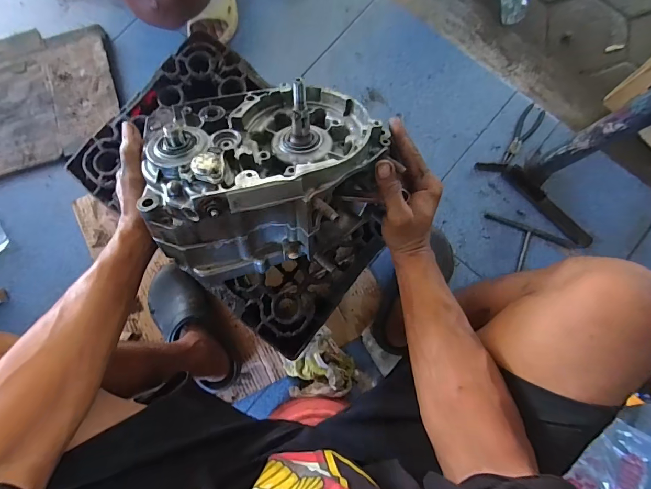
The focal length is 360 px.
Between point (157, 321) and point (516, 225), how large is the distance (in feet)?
2.510

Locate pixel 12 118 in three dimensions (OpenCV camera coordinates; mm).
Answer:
(-714, -287, 773)

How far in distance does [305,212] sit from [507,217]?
1.978 ft

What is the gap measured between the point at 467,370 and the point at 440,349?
0.097 feet

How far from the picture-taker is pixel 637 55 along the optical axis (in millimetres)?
897

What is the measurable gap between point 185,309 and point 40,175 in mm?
465

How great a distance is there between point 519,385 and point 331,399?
40.7 cm

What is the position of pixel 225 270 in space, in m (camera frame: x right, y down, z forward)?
(-0.112, 0.028, 0.400)

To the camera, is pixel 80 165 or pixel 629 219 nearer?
pixel 80 165

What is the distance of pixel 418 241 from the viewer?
1.318 ft

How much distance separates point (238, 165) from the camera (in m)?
0.345

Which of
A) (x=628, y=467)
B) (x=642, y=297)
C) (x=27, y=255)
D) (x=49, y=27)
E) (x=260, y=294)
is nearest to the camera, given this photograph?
(x=642, y=297)

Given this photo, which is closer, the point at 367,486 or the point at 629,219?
the point at 367,486

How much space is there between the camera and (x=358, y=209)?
0.438 m

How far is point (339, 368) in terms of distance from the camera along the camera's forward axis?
2.300ft

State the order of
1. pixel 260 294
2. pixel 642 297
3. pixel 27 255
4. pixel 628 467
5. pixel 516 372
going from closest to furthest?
pixel 642 297, pixel 516 372, pixel 260 294, pixel 628 467, pixel 27 255

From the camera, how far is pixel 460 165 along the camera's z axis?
2.665ft

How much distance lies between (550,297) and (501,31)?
786 millimetres

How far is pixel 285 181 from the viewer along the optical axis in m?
0.325

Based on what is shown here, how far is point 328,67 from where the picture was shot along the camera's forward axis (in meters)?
0.829

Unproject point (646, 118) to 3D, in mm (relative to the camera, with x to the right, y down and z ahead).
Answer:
(456, -181, 540)

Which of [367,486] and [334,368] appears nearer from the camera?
[367,486]

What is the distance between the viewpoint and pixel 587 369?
1.075ft
